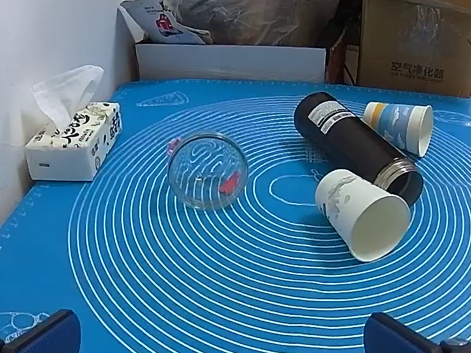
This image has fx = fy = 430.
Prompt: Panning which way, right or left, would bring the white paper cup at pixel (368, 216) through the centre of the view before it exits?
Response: Right.

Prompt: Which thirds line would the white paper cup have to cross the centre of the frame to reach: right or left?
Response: Left.

